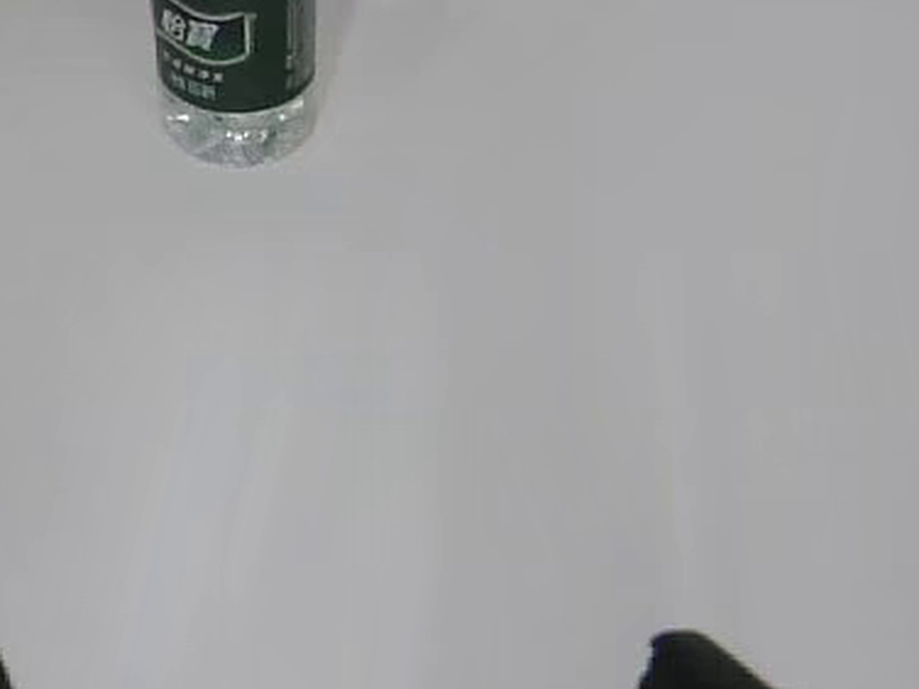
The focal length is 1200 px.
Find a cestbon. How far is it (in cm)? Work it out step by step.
Pixel: (233, 47)
Opposite edges: (155, 52), (314, 52)
Size in pixels = 314 - 155 = 159 px
True size: about 5.4 cm
Depth = focal length * true size / size in pixels = 1200 * 5.4 / 159 = 40.8 cm
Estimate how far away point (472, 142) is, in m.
0.439
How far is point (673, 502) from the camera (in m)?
0.344
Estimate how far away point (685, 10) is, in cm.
49.1
